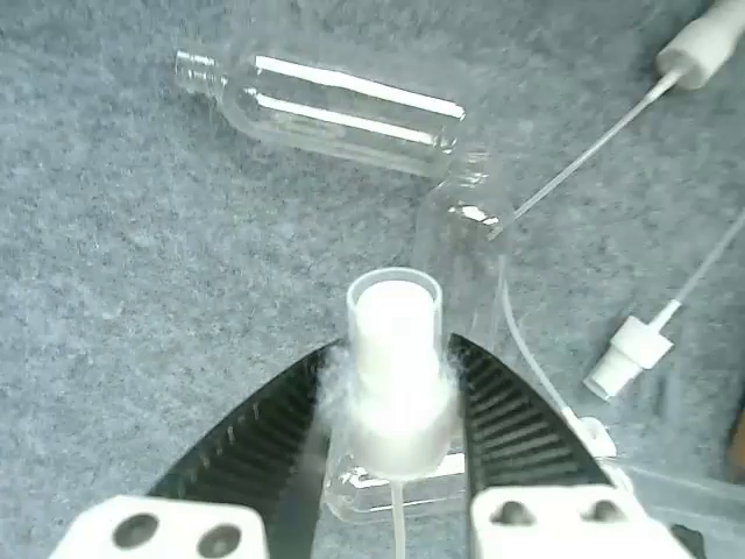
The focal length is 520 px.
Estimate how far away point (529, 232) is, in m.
0.250
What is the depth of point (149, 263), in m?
0.240
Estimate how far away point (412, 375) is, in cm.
10.9
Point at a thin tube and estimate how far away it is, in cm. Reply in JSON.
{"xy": [397, 509], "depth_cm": 28.4}
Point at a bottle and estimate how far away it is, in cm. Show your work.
Location: (311, 105)
Opposite edges: (175, 72), (455, 137)
Span in pixels = √((455 − 175)² + (137 − 72)²) = 287 px
Physical span ≈ 12.2 cm
Distance = focal length × physical span ÷ span in pixels = 520 × 12.2 ÷ 287 = 22.1 cm
